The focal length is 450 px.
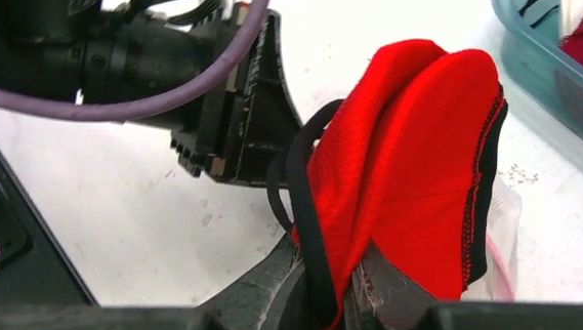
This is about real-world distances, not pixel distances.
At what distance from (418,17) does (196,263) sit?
0.362 metres

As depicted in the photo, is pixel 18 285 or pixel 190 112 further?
pixel 18 285

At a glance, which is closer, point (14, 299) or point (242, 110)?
point (242, 110)

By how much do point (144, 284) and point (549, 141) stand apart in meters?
0.394

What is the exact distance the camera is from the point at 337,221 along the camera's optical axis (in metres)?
0.111

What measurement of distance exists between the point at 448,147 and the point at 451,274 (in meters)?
0.054

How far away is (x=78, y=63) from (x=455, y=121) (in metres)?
0.170

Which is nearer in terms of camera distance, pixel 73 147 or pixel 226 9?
pixel 226 9

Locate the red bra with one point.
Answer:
(408, 156)

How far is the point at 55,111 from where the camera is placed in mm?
207

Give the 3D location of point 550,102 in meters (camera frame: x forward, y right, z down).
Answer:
(0.419, 0.258, -0.062)

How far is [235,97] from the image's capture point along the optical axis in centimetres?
24.7

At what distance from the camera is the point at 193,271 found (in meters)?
0.379

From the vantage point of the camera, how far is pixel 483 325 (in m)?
0.031

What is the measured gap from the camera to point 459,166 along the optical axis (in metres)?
0.173

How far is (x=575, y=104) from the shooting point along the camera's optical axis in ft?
1.252

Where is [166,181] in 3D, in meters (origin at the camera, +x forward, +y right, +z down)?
(0.424, -0.114, 0.016)

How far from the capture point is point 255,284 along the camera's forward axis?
0.090m
